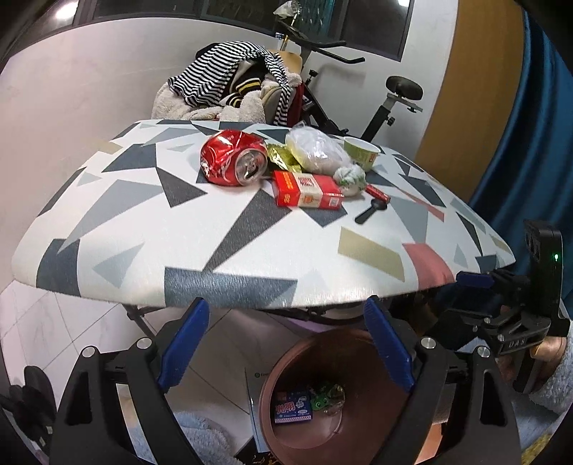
Question: Looking at this photo, what's the depth of the spot at pixel <243, 423> in centimeters? A rough figure will do.
Answer: 41 cm.

Question: Point to a gold wrapper, then give the depth in centimeters.
Answer: <281, 157>, 33 cm

